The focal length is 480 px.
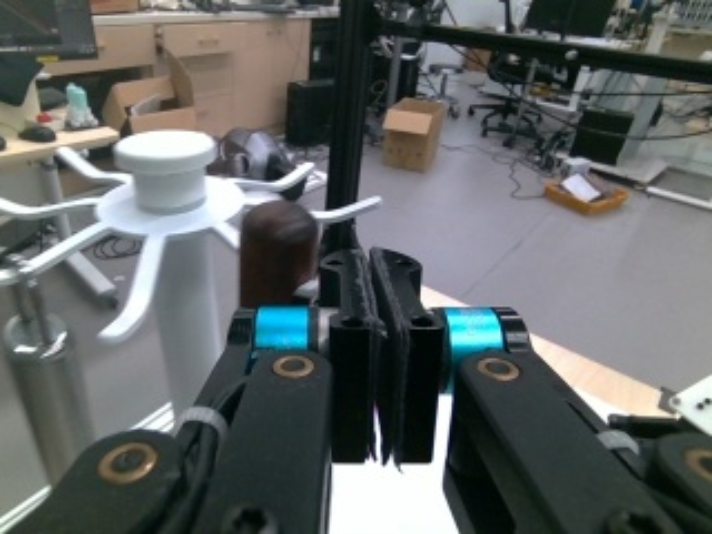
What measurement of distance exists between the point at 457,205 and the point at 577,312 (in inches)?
39.28

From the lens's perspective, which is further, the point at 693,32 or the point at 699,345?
the point at 693,32

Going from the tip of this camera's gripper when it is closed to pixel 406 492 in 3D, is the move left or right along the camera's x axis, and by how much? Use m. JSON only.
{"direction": "right", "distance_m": 0.052}

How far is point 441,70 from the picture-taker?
4.52 m

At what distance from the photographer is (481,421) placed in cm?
6.5

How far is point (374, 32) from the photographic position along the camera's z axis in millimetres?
1383

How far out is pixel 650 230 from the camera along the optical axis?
8.960 ft

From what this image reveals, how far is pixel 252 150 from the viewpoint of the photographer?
101.23 inches

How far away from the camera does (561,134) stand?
358.3cm

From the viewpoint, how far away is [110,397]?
1.36 m

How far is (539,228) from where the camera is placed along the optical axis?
8.593ft

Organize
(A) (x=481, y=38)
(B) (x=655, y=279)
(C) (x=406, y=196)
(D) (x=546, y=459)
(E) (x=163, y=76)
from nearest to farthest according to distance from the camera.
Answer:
(D) (x=546, y=459)
(A) (x=481, y=38)
(B) (x=655, y=279)
(E) (x=163, y=76)
(C) (x=406, y=196)

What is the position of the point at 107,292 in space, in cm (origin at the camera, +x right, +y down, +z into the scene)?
(-88.9, 9.1, 166.4)

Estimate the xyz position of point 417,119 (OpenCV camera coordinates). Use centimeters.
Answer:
(37.2, -91.3, 301.3)

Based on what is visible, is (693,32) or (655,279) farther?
(693,32)

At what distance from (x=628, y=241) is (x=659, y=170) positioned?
1.25 m

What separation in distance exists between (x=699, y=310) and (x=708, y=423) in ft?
6.71

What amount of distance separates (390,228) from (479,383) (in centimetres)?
241.2

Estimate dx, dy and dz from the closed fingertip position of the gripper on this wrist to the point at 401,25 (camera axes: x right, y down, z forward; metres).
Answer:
(0.121, -0.659, 1.196)

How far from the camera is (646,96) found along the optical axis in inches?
132.65

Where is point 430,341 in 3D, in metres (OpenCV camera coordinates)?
(0.012, 0.012, 0.080)

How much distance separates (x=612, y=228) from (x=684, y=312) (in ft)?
2.49

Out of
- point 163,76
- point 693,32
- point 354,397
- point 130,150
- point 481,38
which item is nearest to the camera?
point 354,397

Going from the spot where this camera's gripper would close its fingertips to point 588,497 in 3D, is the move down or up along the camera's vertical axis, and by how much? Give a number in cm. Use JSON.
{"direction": "down", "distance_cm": 1.6}

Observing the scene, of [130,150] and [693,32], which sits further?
[693,32]

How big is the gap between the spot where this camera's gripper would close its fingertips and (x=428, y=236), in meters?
2.34
